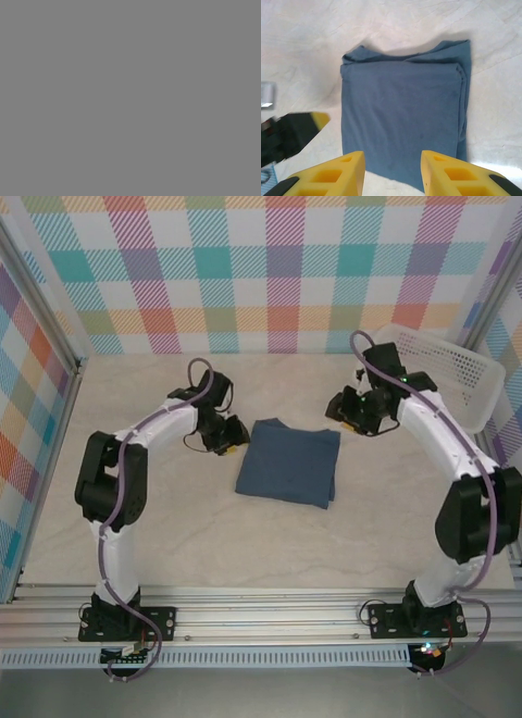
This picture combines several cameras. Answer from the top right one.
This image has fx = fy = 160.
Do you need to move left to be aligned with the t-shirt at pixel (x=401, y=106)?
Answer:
No
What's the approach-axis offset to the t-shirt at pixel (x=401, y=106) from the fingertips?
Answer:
Roughly 166 millimeters
